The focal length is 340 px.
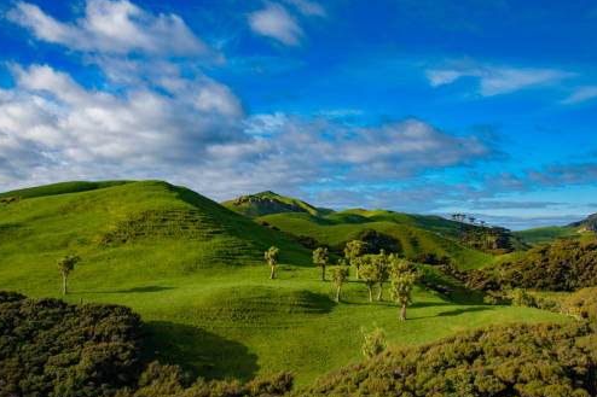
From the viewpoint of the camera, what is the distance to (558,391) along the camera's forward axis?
15.3 meters

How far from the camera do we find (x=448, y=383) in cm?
1705

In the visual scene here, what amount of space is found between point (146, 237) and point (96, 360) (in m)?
53.1

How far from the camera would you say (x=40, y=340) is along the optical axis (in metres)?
25.7

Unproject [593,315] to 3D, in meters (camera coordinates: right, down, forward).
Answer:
(35.09, 14.22, 42.97)

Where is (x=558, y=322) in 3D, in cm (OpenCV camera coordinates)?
(1909, 931, 2631)

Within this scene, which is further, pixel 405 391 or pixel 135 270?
pixel 135 270

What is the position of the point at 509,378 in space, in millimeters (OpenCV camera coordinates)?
(9987, 8670, 16756)

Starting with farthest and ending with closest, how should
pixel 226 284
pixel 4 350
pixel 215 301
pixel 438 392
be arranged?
pixel 226 284
pixel 215 301
pixel 4 350
pixel 438 392

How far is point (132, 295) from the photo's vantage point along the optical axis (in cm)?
4512

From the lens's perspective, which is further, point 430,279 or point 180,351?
point 430,279

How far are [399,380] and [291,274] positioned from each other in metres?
46.5

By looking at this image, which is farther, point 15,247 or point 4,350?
point 15,247

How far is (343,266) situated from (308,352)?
736 inches

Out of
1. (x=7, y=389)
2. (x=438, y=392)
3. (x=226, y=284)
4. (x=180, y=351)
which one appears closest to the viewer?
(x=438, y=392)

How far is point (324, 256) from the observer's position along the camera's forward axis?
59.6 m

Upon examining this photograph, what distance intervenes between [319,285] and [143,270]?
30815 mm

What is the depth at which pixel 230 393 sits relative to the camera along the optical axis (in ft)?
57.7

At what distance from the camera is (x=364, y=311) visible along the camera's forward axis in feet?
147

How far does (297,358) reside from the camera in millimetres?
31986

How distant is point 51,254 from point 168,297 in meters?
36.5

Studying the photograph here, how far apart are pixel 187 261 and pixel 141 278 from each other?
9.59 metres

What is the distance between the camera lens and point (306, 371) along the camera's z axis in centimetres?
3017
